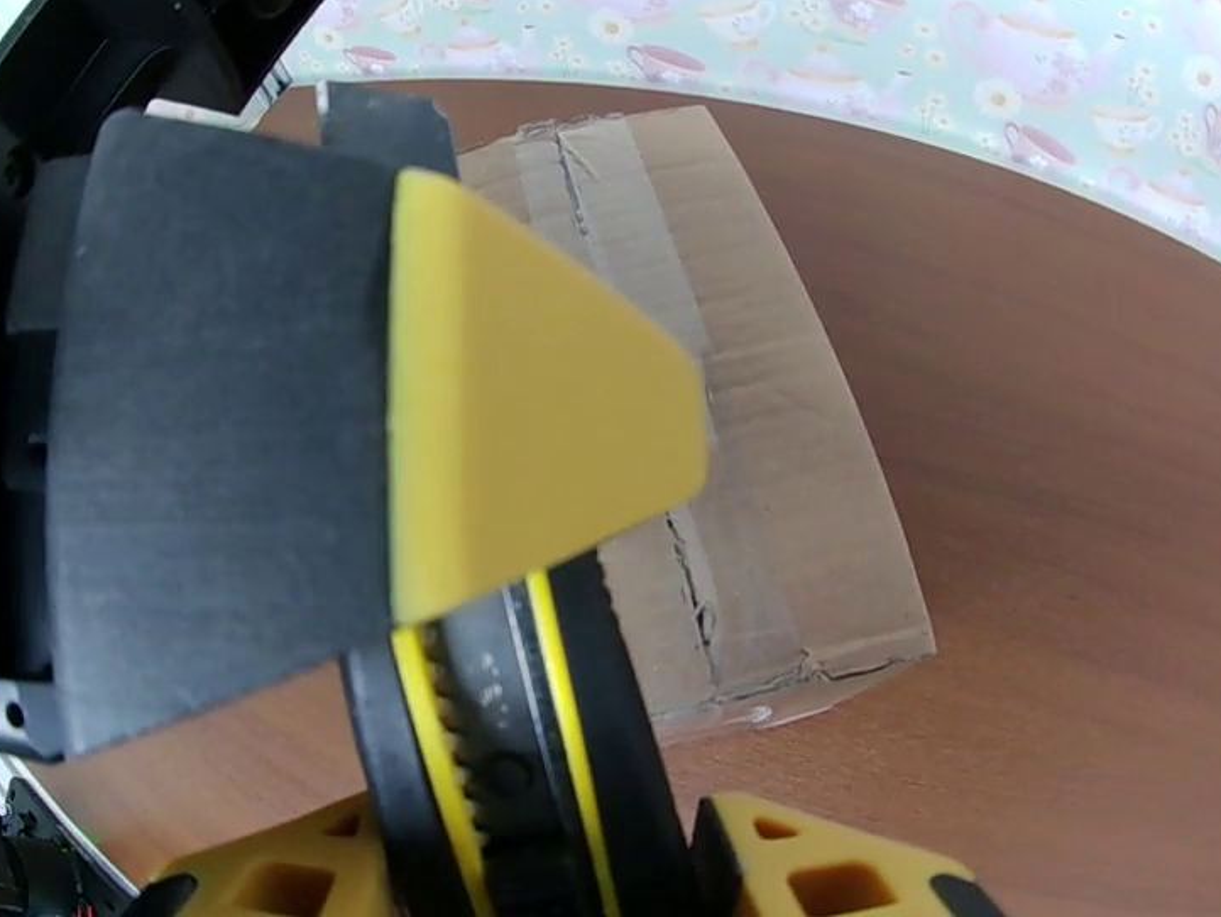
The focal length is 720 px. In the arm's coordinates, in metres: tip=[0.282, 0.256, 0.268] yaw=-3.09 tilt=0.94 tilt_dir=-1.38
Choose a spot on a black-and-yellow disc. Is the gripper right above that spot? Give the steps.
Black-and-yellow disc: at (506, 701)
Going straight down, the gripper lands at: (588, 808)
Error right in the picture ≈ -0.003 m
Error up in the picture ≈ 0.012 m
Picture right, in the arm's axes = (cos(yaw), sin(yaw)) = (cos(-3.09), sin(-3.09)) = (-0.999, -0.052)
Picture up, in the arm's axes = (-sin(yaw), cos(yaw)) = (0.052, -0.999)
Move = error right × picture right + error up × picture up = -0.003 × (-0.999, -0.052) + 0.012 × (0.052, -0.999) = (0.004, -0.012) m
Target = tip + move = (0.282, 0.256) + (0.004, -0.012) = (0.286, 0.244) m
Length of the move = √(0.004² + (-0.012)²) = 0.013 m
Lined up (within 0.02 m)? 0.013 < 0.02, so yes
